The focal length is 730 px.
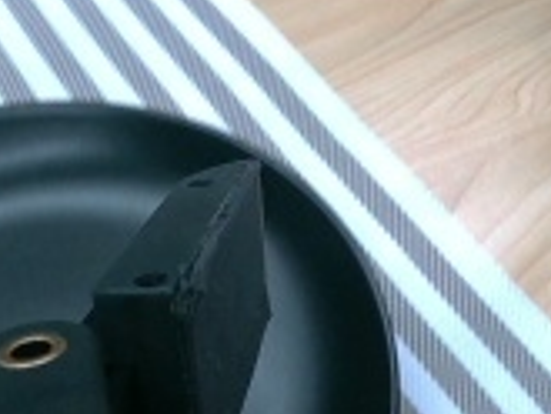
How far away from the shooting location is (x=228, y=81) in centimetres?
32.1

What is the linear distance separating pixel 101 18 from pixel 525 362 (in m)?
0.24

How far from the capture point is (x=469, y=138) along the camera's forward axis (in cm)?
29.8

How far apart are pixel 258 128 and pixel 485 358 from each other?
0.13 metres

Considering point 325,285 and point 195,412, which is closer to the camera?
point 195,412

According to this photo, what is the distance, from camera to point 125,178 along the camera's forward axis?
0.27 m

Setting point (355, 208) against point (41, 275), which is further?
point (355, 208)

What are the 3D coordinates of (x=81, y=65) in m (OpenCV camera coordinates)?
(-0.079, -0.059, 0.328)

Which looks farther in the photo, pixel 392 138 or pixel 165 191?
pixel 392 138

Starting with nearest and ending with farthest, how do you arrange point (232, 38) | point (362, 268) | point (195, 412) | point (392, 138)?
point (195, 412) → point (362, 268) → point (392, 138) → point (232, 38)

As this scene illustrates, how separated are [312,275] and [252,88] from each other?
110 mm

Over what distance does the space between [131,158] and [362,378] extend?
119 mm

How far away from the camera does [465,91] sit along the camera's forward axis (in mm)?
316

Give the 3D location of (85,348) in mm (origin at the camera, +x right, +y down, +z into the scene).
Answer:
(-18, 14, 74)

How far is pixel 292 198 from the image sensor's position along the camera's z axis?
248mm

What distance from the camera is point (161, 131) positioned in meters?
0.27

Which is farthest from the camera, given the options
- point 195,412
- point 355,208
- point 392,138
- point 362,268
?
point 392,138

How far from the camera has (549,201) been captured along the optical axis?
27.6 centimetres

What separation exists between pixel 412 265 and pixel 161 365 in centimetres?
19.2

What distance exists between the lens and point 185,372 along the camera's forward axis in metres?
0.08

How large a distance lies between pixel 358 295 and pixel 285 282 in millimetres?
30

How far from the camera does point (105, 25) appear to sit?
13.54 inches

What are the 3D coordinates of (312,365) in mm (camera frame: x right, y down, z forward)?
(12, 50, 226)
